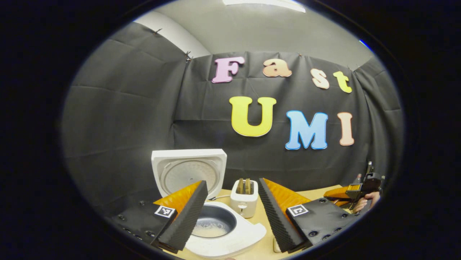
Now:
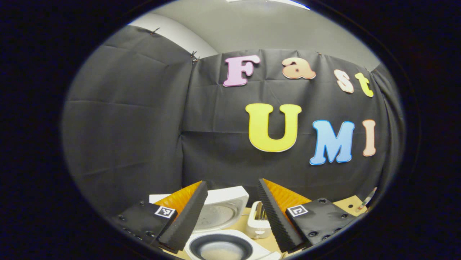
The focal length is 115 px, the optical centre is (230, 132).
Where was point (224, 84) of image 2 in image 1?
[213, 81]
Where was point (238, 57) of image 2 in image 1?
[226, 58]
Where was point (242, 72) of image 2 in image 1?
[229, 71]
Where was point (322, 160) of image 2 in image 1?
[297, 145]
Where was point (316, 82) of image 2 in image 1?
[292, 80]
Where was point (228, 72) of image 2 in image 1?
[216, 70]
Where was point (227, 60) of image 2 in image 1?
[216, 61]
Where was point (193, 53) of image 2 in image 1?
[187, 53]
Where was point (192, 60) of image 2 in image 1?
[186, 59]
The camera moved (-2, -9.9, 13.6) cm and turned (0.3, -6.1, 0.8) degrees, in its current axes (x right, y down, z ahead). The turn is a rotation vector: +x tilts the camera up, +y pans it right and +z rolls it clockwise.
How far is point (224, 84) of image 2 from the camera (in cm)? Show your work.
In image 1: (213, 81)
Lens distortion: too large to triangulate
Estimated depth ≈ 81.7 cm
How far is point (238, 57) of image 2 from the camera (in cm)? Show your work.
In image 1: (226, 58)
Lens distortion: too large to triangulate
Estimated depth ≈ 79.3 cm
